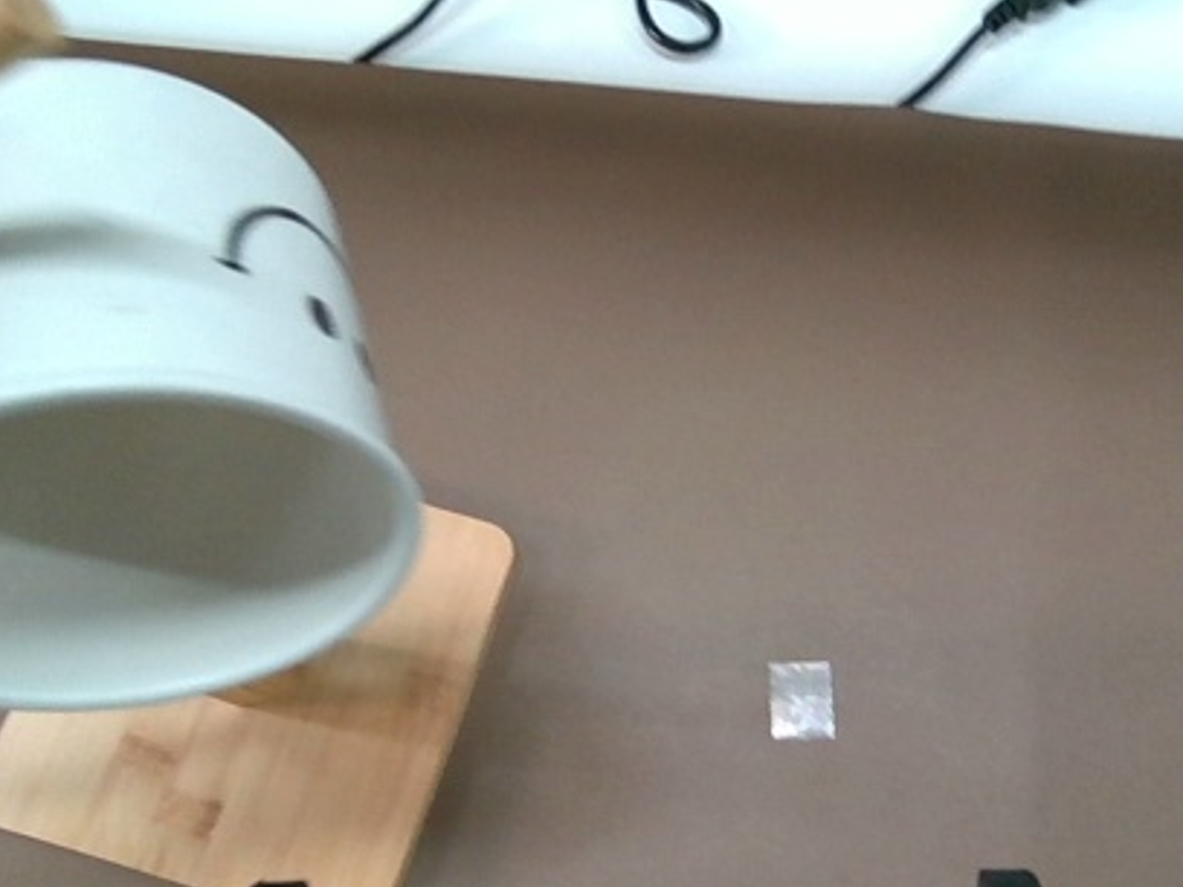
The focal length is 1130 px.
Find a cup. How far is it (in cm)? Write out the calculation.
Location: (123, 491)
Endpoints: (102, 62), (102, 705)
Size in pixels = 705 - 62 = 643 px
Real size ≈ 11.9 cm
Depth = focal length × real size / size in pixels = 1130 × 11.9 / 643 = 20.9 cm
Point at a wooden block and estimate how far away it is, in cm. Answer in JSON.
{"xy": [297, 775], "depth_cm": 41.3}
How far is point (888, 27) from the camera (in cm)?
55.7
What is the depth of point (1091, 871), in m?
0.420
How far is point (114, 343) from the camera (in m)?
0.162
